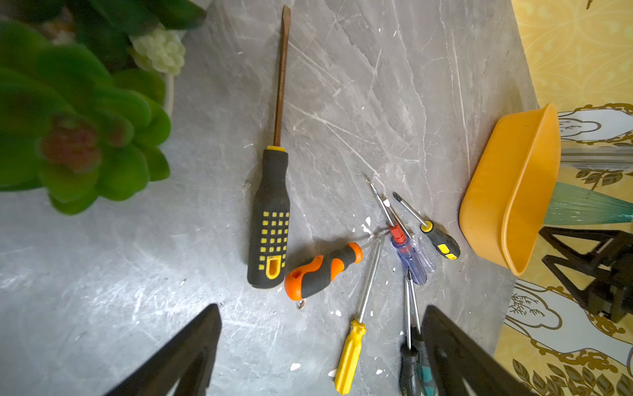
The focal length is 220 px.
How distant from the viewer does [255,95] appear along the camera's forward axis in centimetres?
16.0

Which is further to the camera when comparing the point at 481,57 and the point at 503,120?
the point at 503,120

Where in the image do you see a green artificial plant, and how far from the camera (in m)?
[75,130], 0.070 m

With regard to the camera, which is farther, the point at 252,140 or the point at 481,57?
the point at 481,57

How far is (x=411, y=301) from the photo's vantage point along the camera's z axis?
0.31 metres

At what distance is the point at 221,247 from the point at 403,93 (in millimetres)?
234

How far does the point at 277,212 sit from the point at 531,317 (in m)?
0.80

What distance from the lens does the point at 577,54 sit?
43.1cm

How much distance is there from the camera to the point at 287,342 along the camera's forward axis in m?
0.20

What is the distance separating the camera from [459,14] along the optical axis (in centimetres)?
29.0

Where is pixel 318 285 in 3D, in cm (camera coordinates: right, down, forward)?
(0.0, 7.1, 18.1)

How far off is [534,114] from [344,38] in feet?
1.09

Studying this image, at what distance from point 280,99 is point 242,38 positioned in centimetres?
4.3

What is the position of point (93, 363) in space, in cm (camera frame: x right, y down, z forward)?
(-13.1, 9.4, 12.9)

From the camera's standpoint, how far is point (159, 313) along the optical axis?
14.4 centimetres

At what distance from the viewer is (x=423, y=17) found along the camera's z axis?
0.25m

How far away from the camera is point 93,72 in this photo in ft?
0.22

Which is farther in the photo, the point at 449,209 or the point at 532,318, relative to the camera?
the point at 532,318
